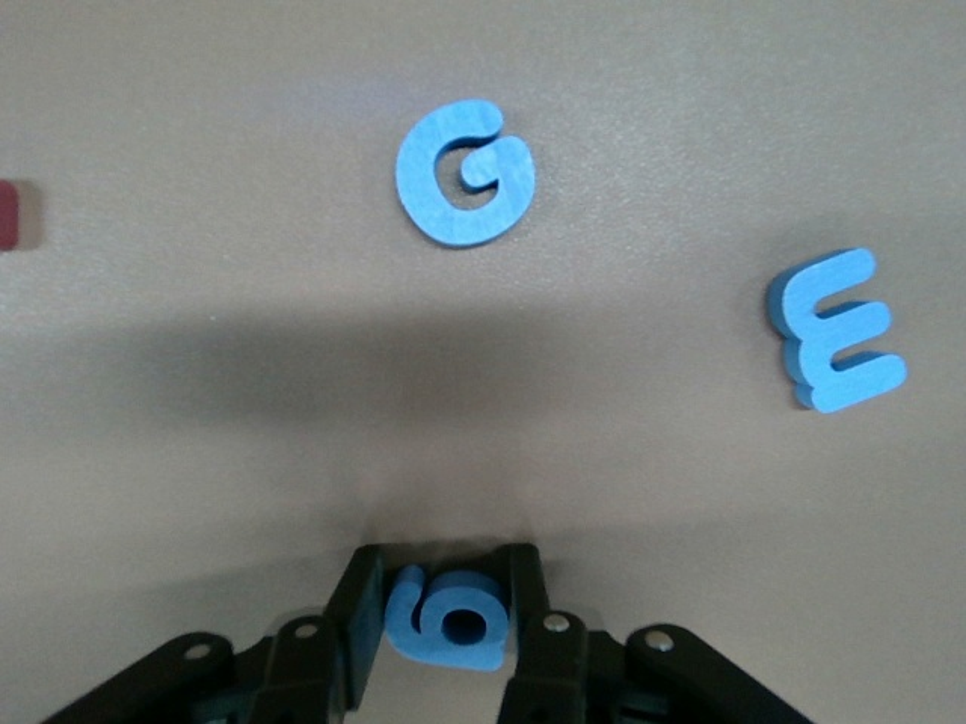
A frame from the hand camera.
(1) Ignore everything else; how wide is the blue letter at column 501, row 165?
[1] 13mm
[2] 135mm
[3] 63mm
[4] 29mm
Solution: 4
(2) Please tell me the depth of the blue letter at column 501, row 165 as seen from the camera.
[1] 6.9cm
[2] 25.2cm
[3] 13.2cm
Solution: 3
